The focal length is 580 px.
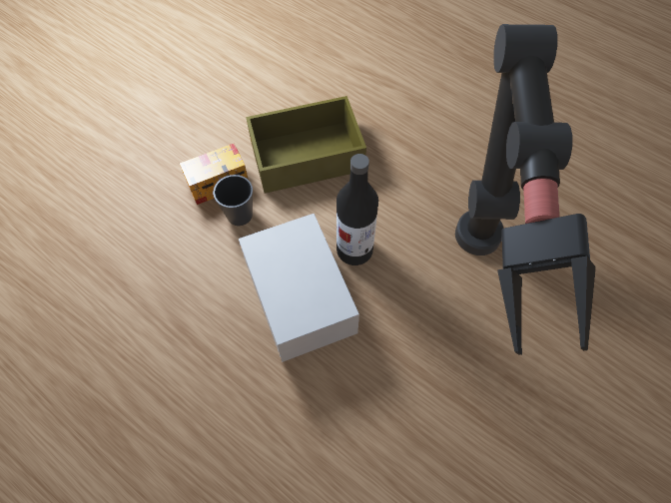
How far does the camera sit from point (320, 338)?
1059mm

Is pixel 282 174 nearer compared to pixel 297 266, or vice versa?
pixel 297 266

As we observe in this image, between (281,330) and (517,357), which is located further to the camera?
(517,357)

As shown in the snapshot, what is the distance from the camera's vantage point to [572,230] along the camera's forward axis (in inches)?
31.75

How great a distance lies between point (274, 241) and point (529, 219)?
47.6 centimetres

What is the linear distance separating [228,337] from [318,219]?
31.7cm

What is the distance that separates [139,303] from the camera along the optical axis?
1147 millimetres

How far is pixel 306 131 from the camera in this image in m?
1.35

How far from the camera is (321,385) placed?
42.07 inches

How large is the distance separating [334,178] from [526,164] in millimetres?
508

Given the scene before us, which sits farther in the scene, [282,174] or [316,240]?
[282,174]

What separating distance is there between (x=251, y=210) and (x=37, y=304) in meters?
0.46

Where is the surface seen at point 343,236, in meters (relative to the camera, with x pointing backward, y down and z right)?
(-1.095, -0.029, 0.016)

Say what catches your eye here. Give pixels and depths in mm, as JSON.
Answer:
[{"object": "box", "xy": [300, 286], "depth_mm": 1055}, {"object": "cup", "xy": [235, 195], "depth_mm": 1227}, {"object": "bottle", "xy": [356, 215], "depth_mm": 1018}, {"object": "bin", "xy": [305, 141], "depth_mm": 1335}]

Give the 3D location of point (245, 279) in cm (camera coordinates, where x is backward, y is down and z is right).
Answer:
(-117.1, 5.8, -18.4)

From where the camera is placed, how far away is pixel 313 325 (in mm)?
1020

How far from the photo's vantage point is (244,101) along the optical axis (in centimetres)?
139.7

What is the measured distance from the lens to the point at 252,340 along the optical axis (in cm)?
111.0
